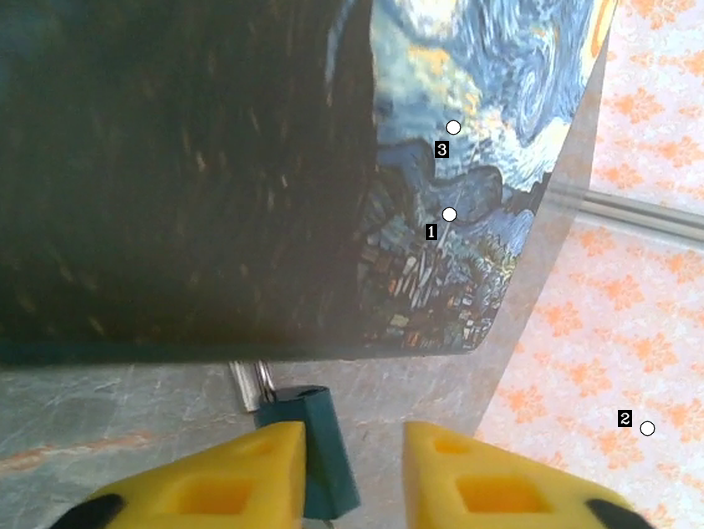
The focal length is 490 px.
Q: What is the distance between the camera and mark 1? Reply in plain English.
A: From the lens, mark 1 is about 0.100m away.
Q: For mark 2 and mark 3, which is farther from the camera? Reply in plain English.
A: From the camera's viewpoint, the farther of mark 2 and mark 3 is mark 2.
